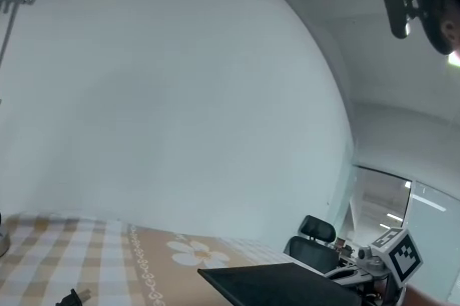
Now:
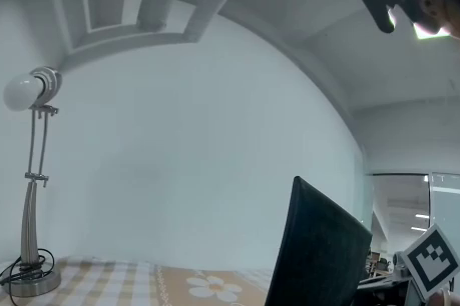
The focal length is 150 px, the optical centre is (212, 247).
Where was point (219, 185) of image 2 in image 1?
[214, 138]
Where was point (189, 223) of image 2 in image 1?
[174, 177]
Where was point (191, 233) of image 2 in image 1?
[175, 189]
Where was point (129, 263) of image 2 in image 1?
[97, 220]
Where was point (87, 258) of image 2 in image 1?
[44, 214]
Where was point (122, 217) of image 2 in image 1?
[91, 162]
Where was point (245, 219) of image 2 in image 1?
[235, 182]
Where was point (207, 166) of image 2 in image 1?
[204, 114]
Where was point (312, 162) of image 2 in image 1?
[308, 139]
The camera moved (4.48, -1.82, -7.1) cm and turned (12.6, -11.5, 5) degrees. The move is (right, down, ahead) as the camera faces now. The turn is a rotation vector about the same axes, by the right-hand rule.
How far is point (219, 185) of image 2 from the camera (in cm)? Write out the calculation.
Match in image 1: (214, 138)
Lens distortion: too large to triangulate
Estimated depth ≈ 58.7 cm
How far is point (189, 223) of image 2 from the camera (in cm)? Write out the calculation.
Match in image 1: (174, 177)
Lens distortion: too large to triangulate
Estimated depth ≈ 56.5 cm
